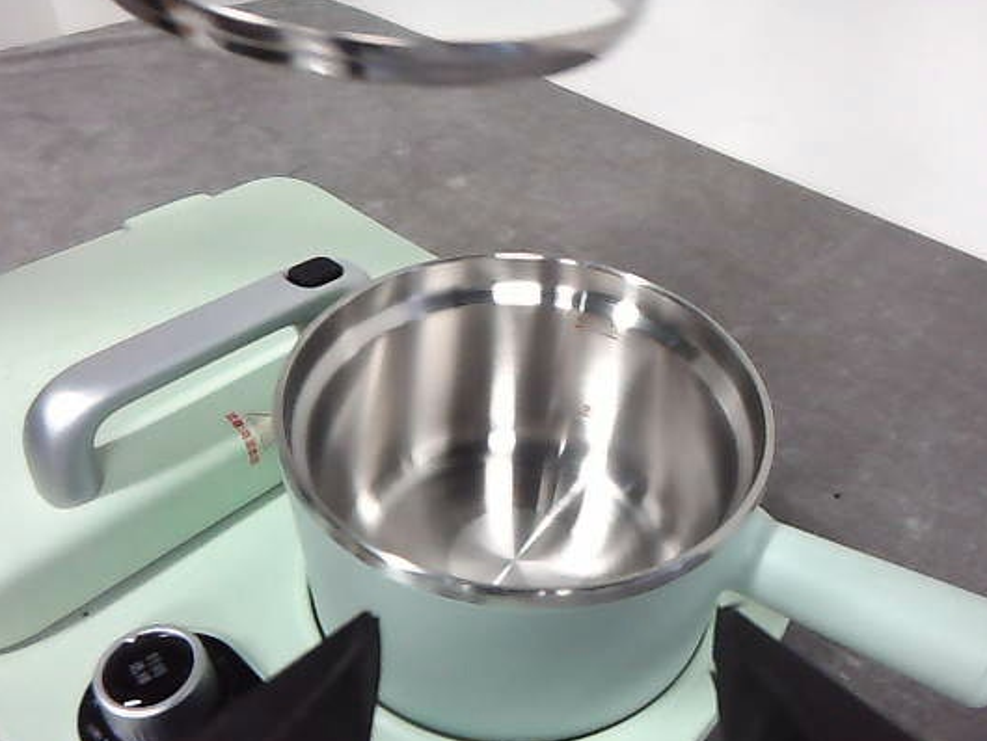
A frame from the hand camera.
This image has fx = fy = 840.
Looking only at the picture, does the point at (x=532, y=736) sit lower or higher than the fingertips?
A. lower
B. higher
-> A
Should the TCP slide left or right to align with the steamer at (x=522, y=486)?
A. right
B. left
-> B
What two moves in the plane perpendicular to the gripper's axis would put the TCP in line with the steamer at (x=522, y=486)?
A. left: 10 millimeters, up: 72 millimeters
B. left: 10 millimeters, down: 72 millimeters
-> B
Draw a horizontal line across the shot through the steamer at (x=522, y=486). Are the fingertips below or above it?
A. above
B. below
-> B
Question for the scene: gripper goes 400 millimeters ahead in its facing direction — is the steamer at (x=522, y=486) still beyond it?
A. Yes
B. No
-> B
